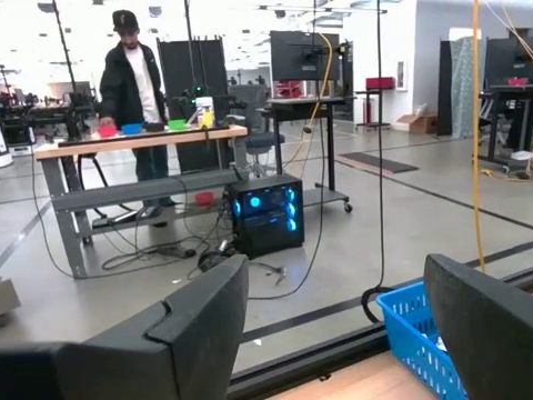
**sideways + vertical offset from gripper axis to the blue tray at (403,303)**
8.5 centimeters right, 14.8 centimeters down.

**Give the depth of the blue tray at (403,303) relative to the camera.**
33.6 centimeters.

